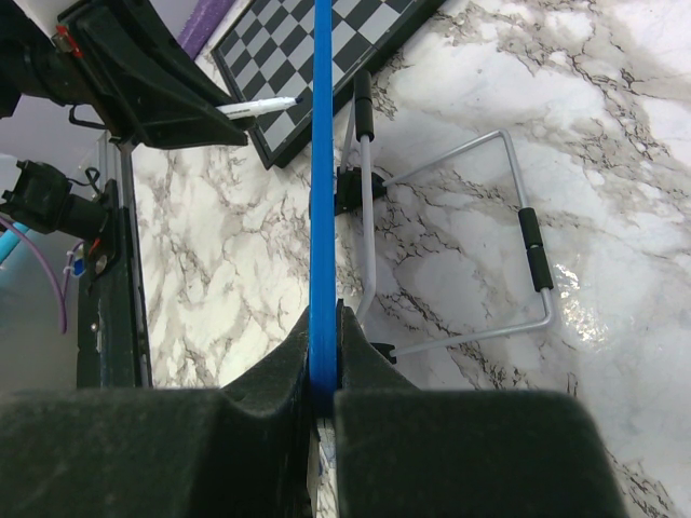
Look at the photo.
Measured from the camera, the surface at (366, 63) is 40.1 cm away.
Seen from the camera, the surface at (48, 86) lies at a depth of 32.0 cm.
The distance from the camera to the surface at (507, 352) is 25.7 cm.
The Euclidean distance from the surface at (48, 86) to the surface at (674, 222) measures 43.3 cm.
